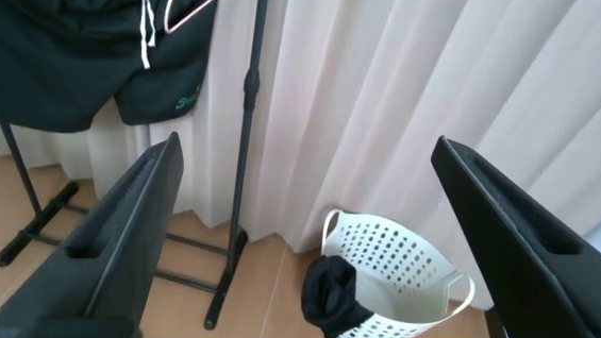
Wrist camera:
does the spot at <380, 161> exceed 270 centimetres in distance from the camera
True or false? false
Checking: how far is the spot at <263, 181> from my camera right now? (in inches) The spot at <263, 181> sits about 48 inches away.
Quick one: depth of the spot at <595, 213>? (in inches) Roughly 38 inches from the viewpoint.
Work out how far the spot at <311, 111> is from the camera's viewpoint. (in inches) Its depth is about 40 inches.
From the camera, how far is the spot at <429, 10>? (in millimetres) Depth: 783 millimetres.
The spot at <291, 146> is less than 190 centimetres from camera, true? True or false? true
